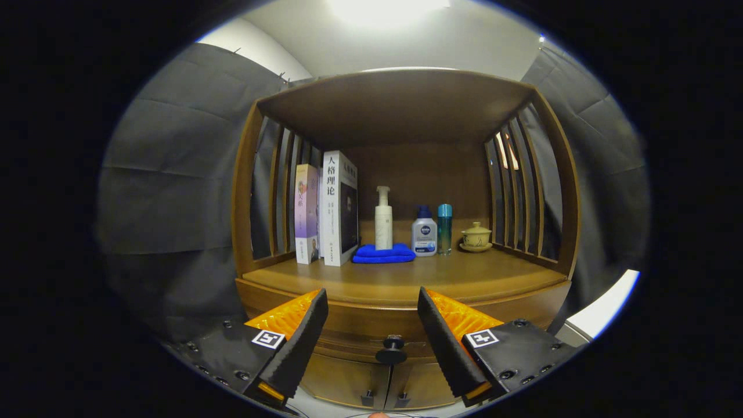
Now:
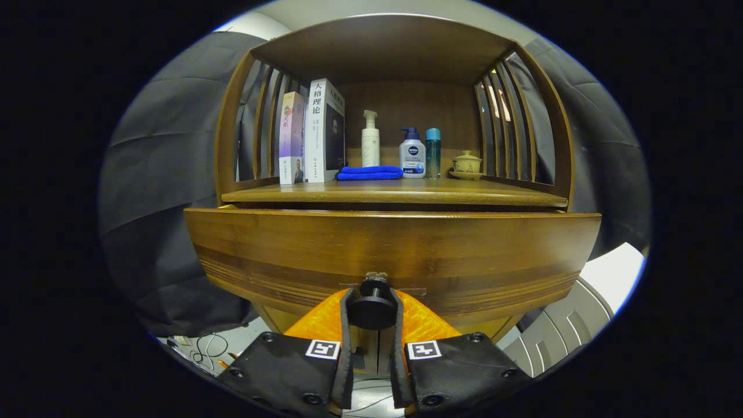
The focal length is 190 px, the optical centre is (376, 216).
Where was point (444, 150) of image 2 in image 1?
[455, 221]
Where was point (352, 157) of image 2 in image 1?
[365, 231]
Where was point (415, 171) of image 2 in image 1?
[427, 250]
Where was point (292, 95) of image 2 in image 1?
[306, 168]
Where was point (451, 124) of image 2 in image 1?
[462, 192]
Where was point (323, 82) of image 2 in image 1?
[336, 156]
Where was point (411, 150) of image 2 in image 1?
[423, 229]
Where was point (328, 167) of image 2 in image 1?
[344, 249]
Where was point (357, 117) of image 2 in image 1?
[370, 188]
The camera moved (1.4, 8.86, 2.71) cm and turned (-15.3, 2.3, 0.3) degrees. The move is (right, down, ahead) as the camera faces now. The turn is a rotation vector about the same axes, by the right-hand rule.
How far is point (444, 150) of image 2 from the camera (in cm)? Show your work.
In image 1: (455, 221)
Lens distortion: too large to triangulate
Depth ~ 48.1 cm
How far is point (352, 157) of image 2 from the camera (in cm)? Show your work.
In image 1: (365, 231)
Lens distortion: too large to triangulate
Depth ~ 51.2 cm
